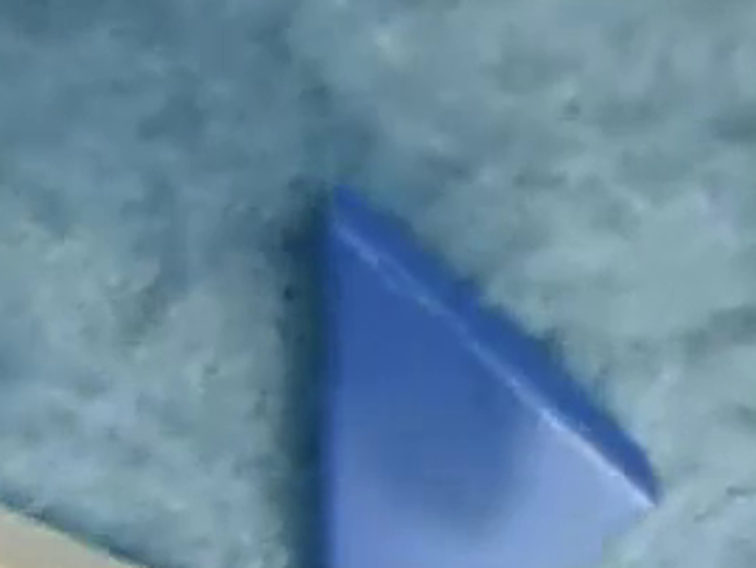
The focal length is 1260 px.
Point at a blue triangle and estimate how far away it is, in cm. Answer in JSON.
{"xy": [483, 479], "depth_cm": 12.7}
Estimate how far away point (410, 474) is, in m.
0.126
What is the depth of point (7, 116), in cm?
11.1
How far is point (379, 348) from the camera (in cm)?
11.7
